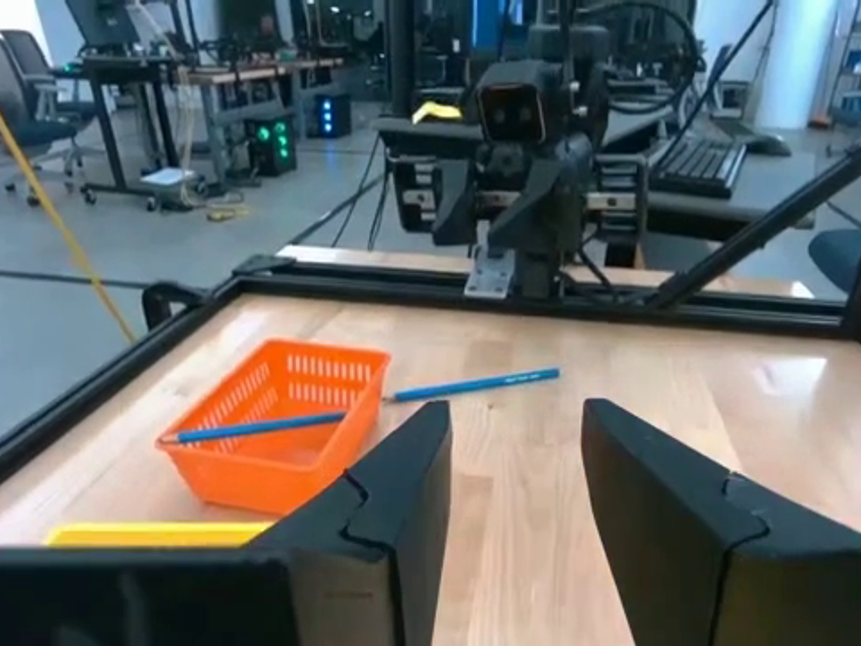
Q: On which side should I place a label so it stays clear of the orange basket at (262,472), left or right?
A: right
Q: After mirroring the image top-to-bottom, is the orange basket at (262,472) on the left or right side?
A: left
